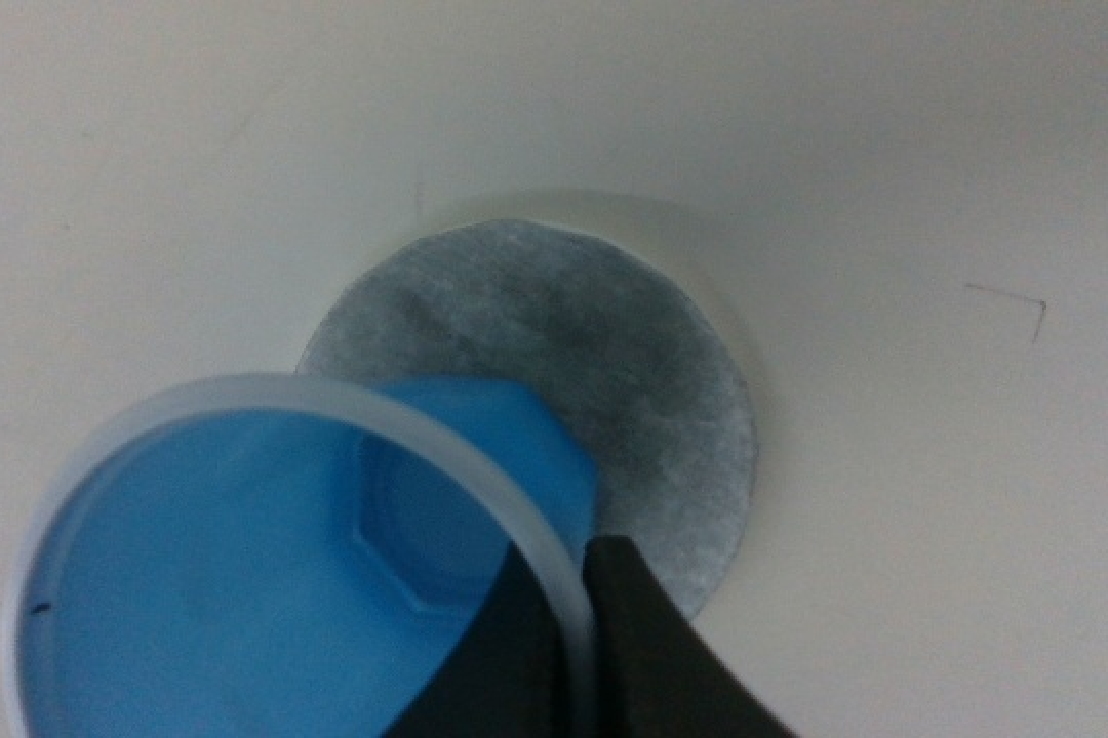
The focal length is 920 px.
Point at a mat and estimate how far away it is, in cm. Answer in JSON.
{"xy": [577, 351], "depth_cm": 17.1}
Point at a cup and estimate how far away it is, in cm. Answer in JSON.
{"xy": [230, 585], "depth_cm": 16.3}
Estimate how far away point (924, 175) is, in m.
0.167
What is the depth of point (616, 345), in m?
0.171
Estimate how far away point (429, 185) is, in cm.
17.4
